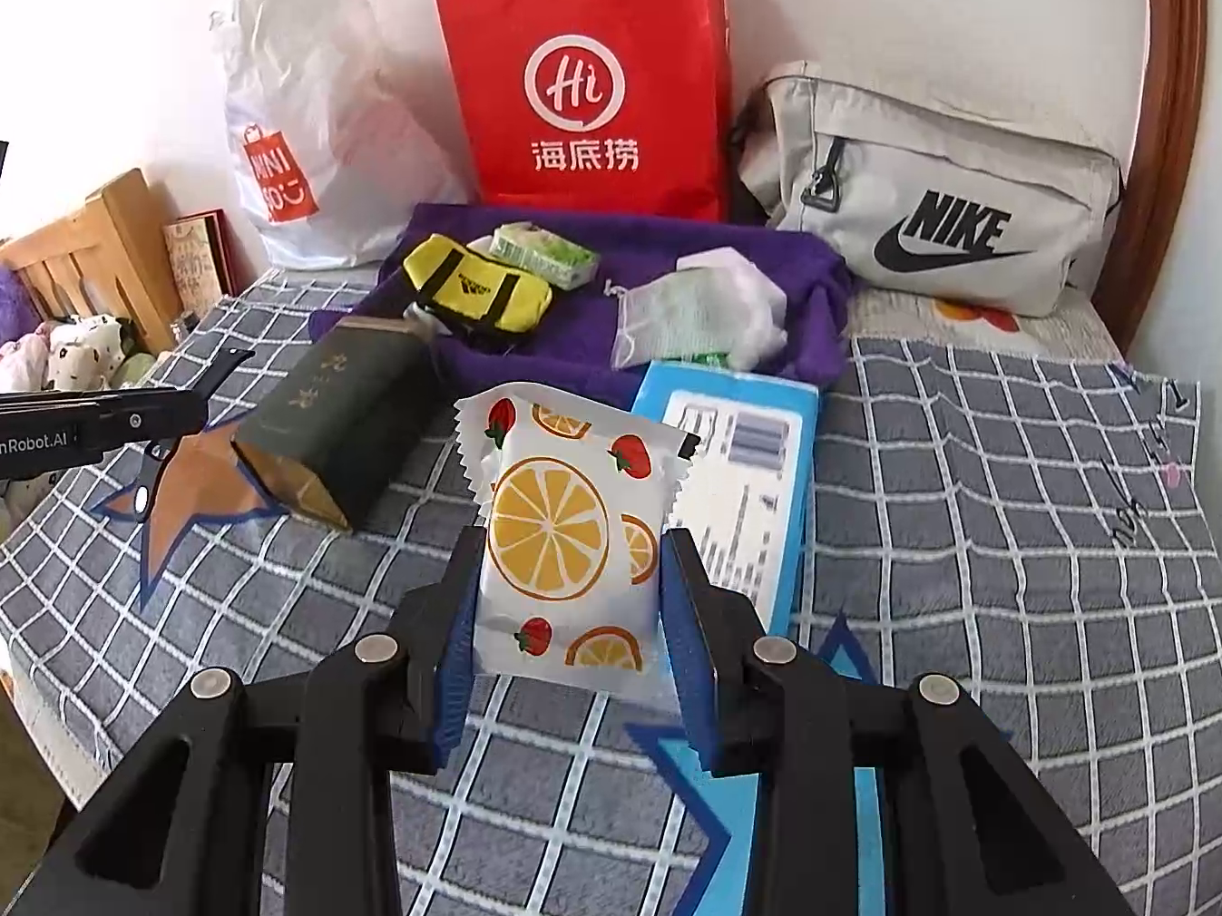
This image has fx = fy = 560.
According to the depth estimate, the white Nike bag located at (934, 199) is 0.350 m from the camera.
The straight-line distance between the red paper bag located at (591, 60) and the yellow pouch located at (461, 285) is 0.210 m.
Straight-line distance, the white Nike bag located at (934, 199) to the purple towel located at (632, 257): 0.260 m.
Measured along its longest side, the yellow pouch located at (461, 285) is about 0.105 m.
